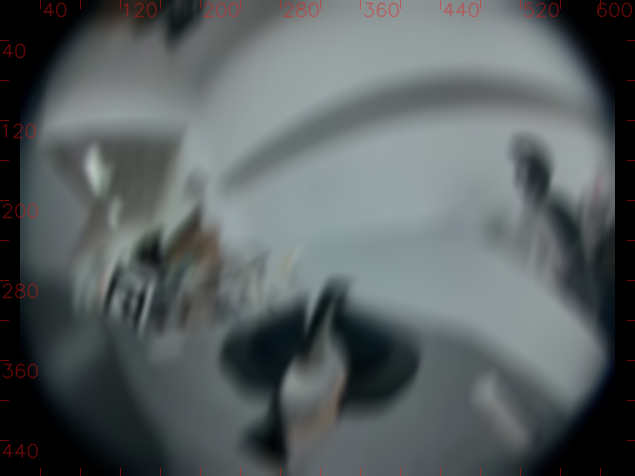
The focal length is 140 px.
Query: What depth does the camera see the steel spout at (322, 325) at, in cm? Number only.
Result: 9.9
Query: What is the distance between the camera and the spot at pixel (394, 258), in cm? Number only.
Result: 43.8
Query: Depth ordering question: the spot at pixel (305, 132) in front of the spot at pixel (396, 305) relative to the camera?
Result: No.
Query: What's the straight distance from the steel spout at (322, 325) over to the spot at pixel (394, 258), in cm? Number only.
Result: 41.7
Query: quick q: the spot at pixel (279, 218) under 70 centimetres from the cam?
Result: No.
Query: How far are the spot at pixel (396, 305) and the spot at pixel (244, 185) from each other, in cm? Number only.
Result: 129.6
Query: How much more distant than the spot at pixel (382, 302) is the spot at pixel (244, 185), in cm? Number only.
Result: 80.2
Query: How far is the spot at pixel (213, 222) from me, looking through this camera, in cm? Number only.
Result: 111.6
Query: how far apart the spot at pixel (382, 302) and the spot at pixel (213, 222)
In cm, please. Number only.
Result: 143.1
